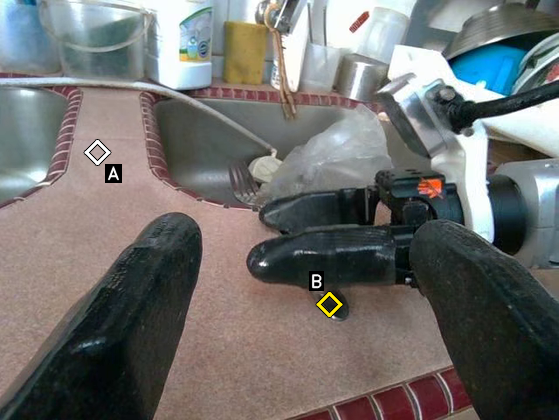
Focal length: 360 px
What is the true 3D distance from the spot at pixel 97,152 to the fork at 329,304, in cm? approximately 23.1 cm
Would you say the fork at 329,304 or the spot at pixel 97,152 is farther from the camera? the spot at pixel 97,152
